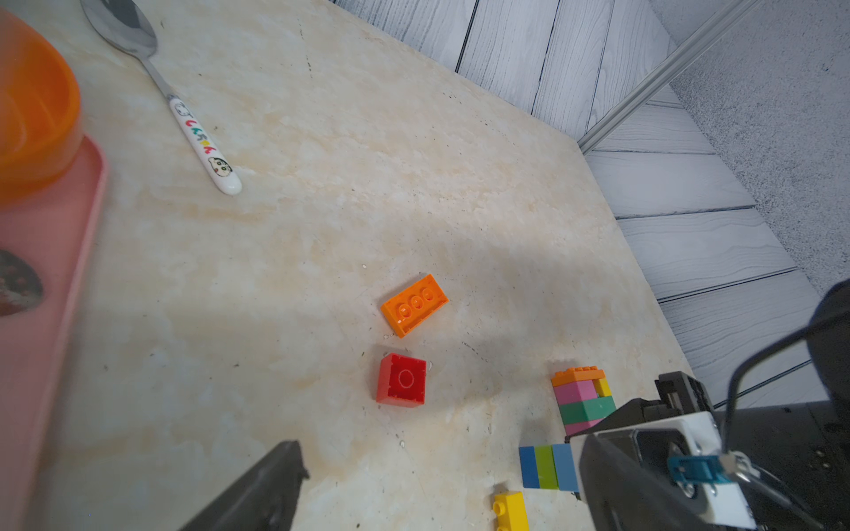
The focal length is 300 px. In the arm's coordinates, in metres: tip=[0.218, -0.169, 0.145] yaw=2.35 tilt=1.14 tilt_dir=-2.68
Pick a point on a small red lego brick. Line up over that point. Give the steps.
Small red lego brick: pixel (403, 371)
Going straight down, the gripper lands at: (317, 467)
Gap right in the image ≈ 0.046 m
Gap up in the image ≈ 0.059 m
Image right, in the arm's axes = (cos(yaw), sin(yaw)) = (cos(2.35), sin(2.35)) = (-0.703, 0.711)
Image up, in the arm's axes = (-sin(yaw), cos(yaw)) = (-0.711, -0.703)
Move = gap right * image right + gap up * image up = 0.046 * (-0.703, 0.711) + 0.059 * (-0.711, -0.703) = (-0.074, -0.009) m
Target = tip + move = (0.218, -0.169) + (-0.074, -0.009) = (0.144, -0.178) m
Distance to move = sqrt((-0.074)^2 + (-0.009)^2) = 0.075 m
Lined up already (within 0.02 m)? 0.075 >= 0.02, so no
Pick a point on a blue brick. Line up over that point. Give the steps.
Blue brick: pixel (527, 450)
Going straight down, the gripper lands at: (317, 467)
Gap right in the image ≈ 0.180 m
Gap up in the image ≈ 0.016 m
Image right, in the arm's axes = (cos(yaw), sin(yaw)) = (cos(2.35), sin(2.35)) = (-0.703, 0.711)
Image up, in the arm's axes = (-sin(yaw), cos(yaw)) = (-0.711, -0.703)
Move = gap right * image right + gap up * image up = 0.180 * (-0.703, 0.711) + 0.016 * (-0.711, -0.703) = (-0.138, 0.117) m
Target = tip + move = (0.218, -0.169) + (-0.138, 0.117) = (0.080, -0.052) m
Distance to move = sqrt((-0.138)^2 + 0.117^2) = 0.181 m
Lined up already (within 0.02 m)? 0.181 >= 0.02, so no
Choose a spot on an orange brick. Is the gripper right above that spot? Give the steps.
Orange brick: pixel (411, 306)
Going straight down, the gripper lands at: (317, 467)
Gap right in the image ≈ 0.054 m
Gap up in the image ≈ 0.116 m
Image right, in the arm's axes = (cos(yaw), sin(yaw)) = (cos(2.35), sin(2.35)) = (-0.703, 0.711)
Image up, in the arm's axes = (-sin(yaw), cos(yaw)) = (-0.711, -0.703)
Move = gap right * image right + gap up * image up = 0.054 * (-0.703, 0.711) + 0.116 * (-0.711, -0.703) = (-0.120, -0.043) m
Target = tip + move = (0.218, -0.169) + (-0.120, -0.043) = (0.098, -0.212) m
Distance to move = sqrt((-0.120)^2 + (-0.043)^2) = 0.127 m
Lined up (within 0.02 m)? 0.127 >= 0.02, so no
